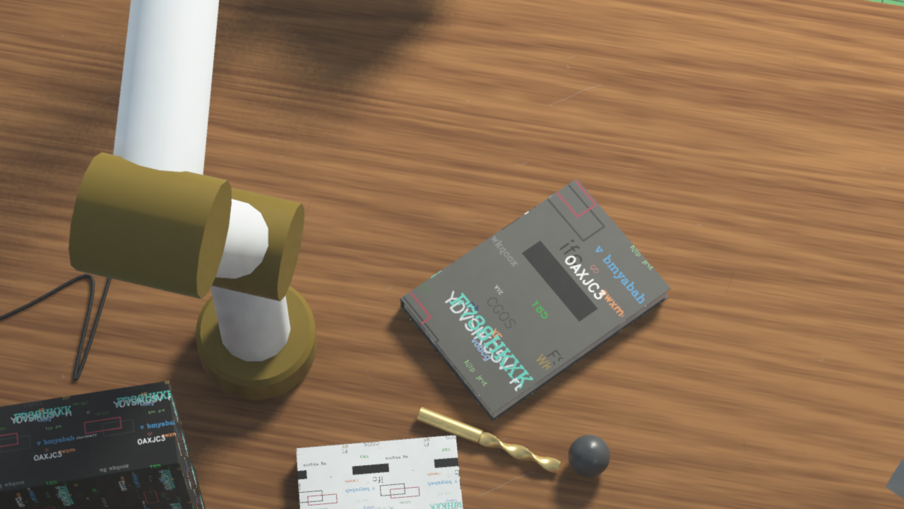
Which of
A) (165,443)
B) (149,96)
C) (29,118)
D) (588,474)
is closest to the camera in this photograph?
(149,96)

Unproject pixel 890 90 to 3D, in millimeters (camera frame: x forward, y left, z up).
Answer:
(1877, -368, 137)

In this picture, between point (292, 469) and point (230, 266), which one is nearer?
point (230, 266)

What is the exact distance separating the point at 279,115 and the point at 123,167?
0.568 meters

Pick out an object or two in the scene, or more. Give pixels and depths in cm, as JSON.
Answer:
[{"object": "ball", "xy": [589, 455], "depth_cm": 170.4}]

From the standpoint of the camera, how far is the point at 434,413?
1.741m

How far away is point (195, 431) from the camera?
174.3cm

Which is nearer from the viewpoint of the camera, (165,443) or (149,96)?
(149,96)

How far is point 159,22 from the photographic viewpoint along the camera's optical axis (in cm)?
135.6

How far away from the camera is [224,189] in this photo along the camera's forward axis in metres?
1.311

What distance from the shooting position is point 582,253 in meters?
1.791

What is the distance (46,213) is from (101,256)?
54.7 centimetres

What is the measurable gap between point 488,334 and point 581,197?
0.142 meters

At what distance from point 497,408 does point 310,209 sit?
0.773ft

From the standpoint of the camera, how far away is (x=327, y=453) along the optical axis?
5.641 feet

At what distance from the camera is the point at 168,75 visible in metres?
1.337

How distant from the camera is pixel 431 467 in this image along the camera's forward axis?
171.5cm

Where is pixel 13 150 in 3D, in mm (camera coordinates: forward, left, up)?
(1846, 362, 85)
